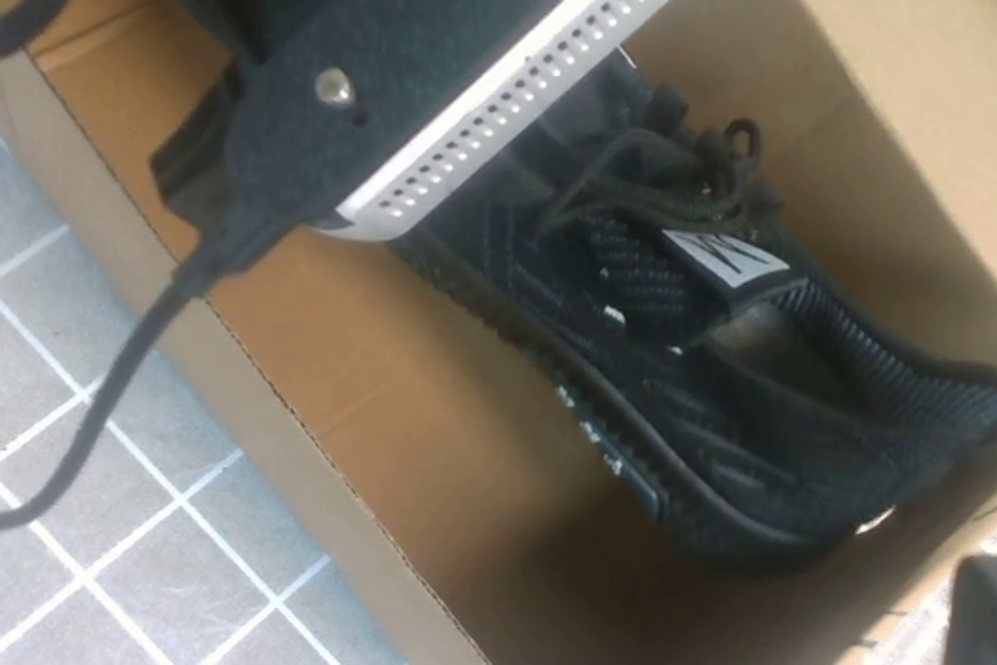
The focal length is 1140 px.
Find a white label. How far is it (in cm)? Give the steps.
Location: (732, 259)
Edges: (670, 230), (763, 277)
Size in the image = sqrt((763 - 670)^2 + (277 - 230)^2) = 104 px
Physical size: about 2.7 cm
Distance from the camera = focal length * physical size / size in the image = 1140 * 2.7 / 104 = 29.6 cm
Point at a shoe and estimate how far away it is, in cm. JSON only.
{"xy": [621, 247], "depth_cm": 30.1}
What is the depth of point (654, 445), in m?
0.317
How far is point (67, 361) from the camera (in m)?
0.394
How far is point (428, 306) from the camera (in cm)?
43.3
